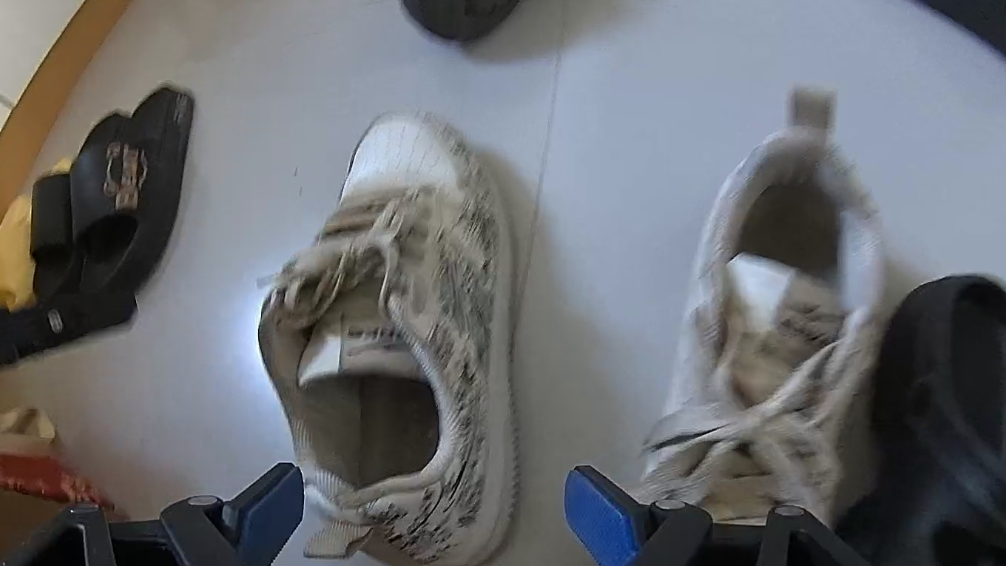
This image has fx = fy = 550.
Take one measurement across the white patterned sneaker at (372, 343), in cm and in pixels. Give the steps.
Real size ≈ 13.7 cm
Edge pixels: (260, 345), (510, 341)
Size in pixels = sqrt((510 - 260)^2 + (345 - 341)^2) = 250 px
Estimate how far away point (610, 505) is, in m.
0.102
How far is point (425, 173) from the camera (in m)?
0.321
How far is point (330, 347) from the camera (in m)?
0.264
